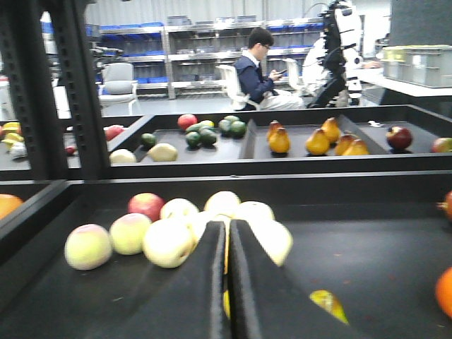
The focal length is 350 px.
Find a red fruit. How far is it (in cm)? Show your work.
Location: (186, 120)
Edges: (179, 124), (194, 115)
Span in pixels = √((194 − 179)² + (124 − 115)²) = 17 px
True span ≈ 7.9 cm
Distance = focal length × true span ÷ span in pixels = 350 × 7.9 ÷ 17 = 162.6 cm
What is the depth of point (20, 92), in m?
0.82
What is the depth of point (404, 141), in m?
1.14
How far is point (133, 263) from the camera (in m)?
0.64
